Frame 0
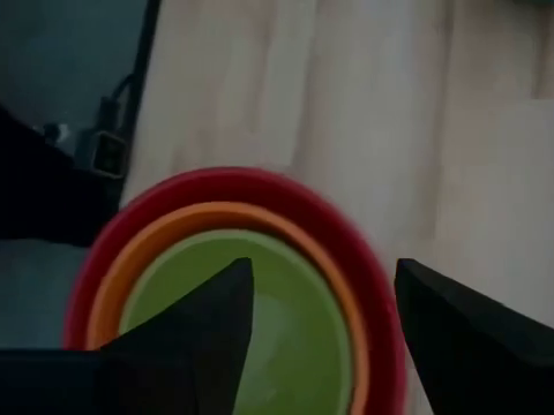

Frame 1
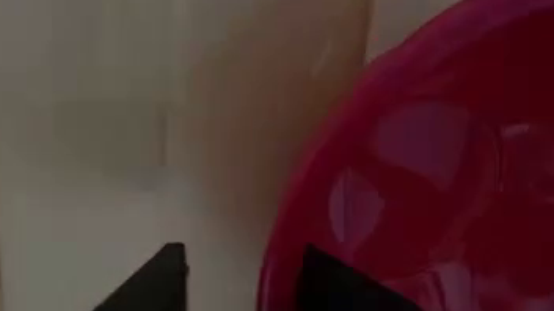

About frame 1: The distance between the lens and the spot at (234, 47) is thirteen centimetres.
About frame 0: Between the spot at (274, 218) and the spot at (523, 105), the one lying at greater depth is the spot at (523, 105).
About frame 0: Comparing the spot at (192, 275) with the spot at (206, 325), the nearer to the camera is the spot at (206, 325).
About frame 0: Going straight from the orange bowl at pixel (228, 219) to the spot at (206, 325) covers twenty-two centimetres.
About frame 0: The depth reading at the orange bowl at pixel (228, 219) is twenty-nine centimetres.
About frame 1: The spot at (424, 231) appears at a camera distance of thirteen centimetres.
